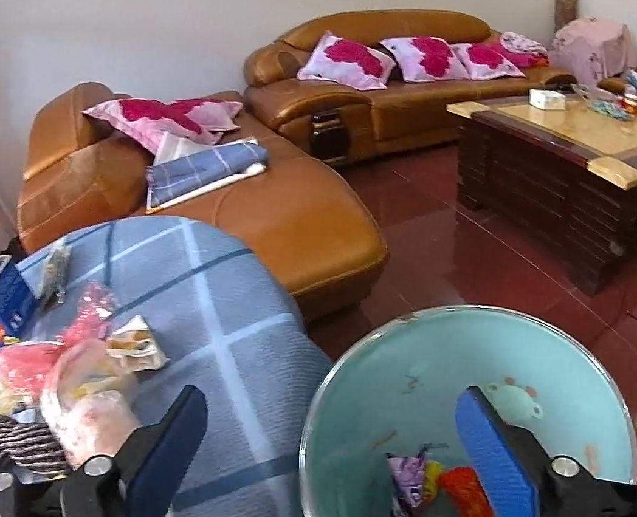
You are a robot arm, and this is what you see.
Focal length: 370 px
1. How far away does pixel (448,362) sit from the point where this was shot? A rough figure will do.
30cm
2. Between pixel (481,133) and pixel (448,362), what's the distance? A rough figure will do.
121cm
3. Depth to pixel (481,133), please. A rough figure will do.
125cm
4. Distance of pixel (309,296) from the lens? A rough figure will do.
83cm
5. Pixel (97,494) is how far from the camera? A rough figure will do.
6cm
